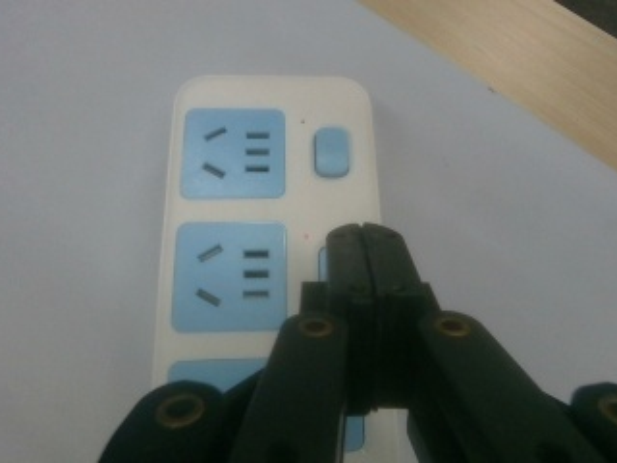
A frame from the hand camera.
Q1. the spot at (216, 191) vs the spot at (68, 60), which is further away
A1. spot at (68, 60)

Q2. Depth reading at the spot at (54, 74), in mm? No need to be exact. Leave out the unit.
A2. 185

Q3. i need the depth for the spot at (544, 166)
Use mm. No need to be exact. Leave out the unit.
A3. 182

